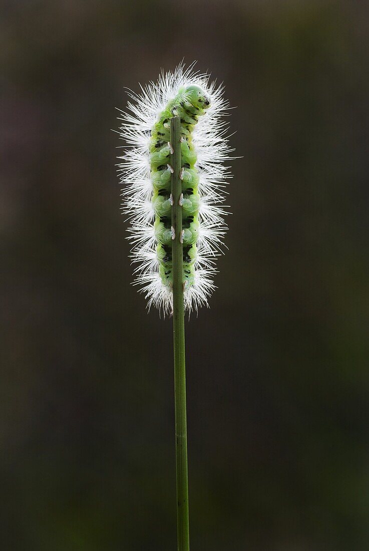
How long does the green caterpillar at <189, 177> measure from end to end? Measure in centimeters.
around 3.3 centimeters
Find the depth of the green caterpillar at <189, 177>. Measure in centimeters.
12.0 centimeters.
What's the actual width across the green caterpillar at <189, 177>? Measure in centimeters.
Looks like 0.8 centimeters.
